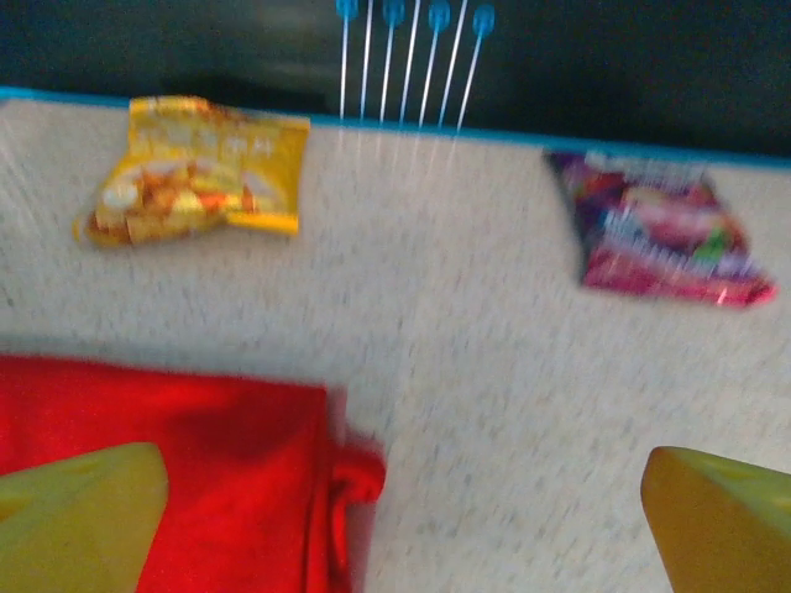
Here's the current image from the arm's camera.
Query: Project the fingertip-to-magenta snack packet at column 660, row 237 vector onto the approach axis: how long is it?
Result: In the gripper's forward direction, the gap from the tips to the magenta snack packet at column 660, row 237 measures 0.245 m.
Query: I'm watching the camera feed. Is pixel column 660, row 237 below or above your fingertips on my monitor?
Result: Pixel column 660, row 237 appears above the fingertips in the shot.
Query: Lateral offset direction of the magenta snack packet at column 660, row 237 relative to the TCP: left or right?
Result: Compared with the jaws, the magenta snack packet at column 660, row 237 is off to the right.
